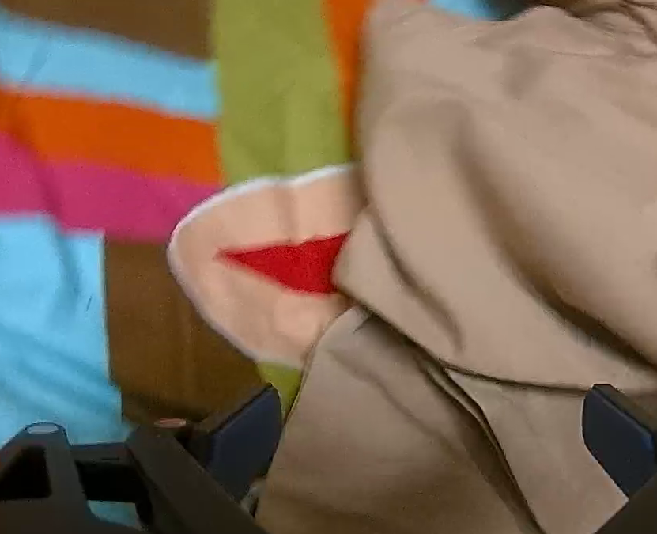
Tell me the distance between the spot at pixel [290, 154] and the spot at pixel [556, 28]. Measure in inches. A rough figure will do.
8 inches
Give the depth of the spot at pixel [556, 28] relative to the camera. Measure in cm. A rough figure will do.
35 centimetres
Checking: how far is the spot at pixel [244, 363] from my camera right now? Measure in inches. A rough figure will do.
9 inches
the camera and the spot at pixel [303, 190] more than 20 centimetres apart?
yes
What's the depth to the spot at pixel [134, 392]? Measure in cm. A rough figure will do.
21 centimetres
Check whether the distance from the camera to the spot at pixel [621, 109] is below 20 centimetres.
no
